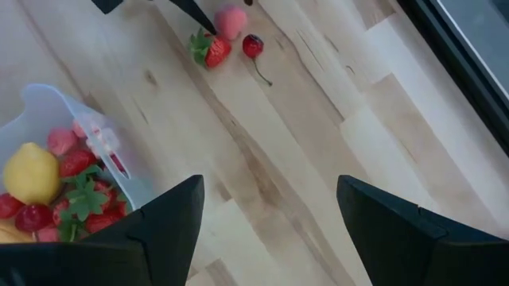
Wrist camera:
lateral delta fingertips to the fruit at [30, 169]
20.8 centimetres to the left.
Relative to my fingertips, how far to the side is the strawberry at [78, 160]?
17.1 centimetres to the left.
Give the along-axis distance from the fingertip plane to the strawberry at [78, 160].
11.8 centimetres.
By how much should the gripper move forward to bring its tips level with the fruit at [30, 169]?
10.7 centimetres.
